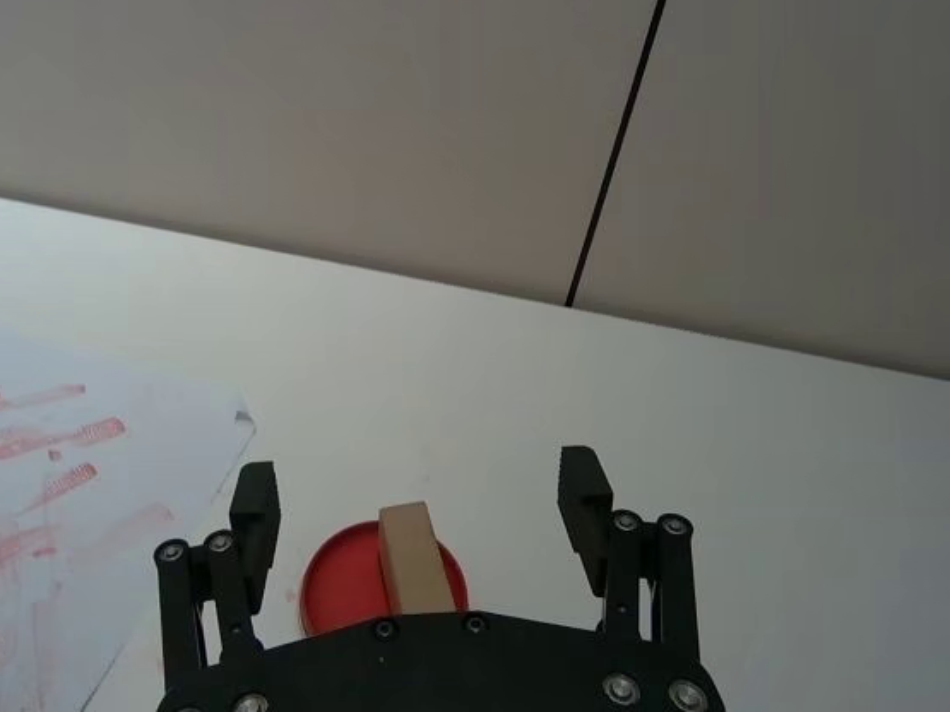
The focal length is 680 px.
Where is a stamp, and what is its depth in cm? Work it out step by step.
Pixel: (406, 560)
Edge pixels: (383, 567), (440, 554)
Apparent size = sqrt((440 - 383)^2 + (567 - 554)^2) = 58 px
True size: about 2.2 cm
Distance from the camera = focal length * true size / apparent size = 680 * 2.2 / 58 = 25.8 cm
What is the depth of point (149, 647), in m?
0.242
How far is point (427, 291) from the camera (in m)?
0.438
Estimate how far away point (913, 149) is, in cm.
37.8
